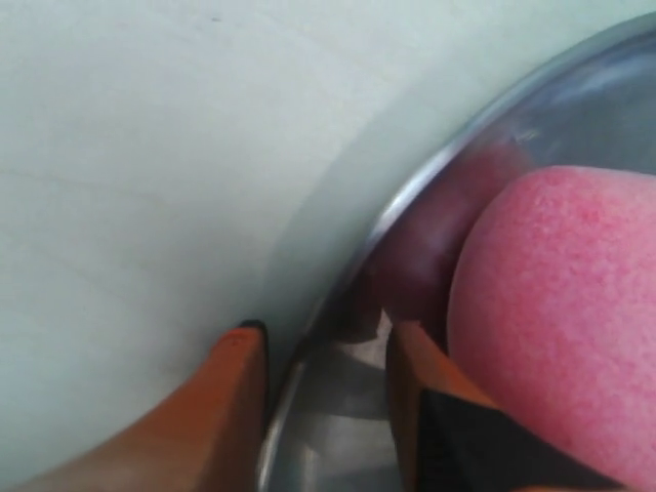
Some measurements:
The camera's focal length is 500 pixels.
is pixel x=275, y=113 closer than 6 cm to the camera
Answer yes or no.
no
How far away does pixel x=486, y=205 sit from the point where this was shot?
roughly 12.3 cm
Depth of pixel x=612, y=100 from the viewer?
roughly 13.3 cm
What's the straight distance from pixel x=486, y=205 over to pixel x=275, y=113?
roughly 5.5 cm
